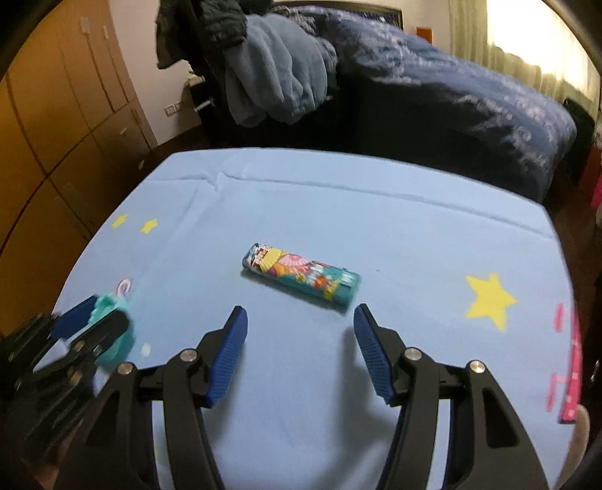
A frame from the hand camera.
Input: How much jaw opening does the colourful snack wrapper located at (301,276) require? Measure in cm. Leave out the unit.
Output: 2.2
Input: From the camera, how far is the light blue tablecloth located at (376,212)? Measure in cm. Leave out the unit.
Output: 18.5
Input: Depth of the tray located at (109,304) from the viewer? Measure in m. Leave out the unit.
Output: 0.129
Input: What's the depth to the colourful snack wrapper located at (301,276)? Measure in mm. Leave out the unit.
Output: 143
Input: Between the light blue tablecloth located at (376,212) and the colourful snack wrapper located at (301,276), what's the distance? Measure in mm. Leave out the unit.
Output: 89
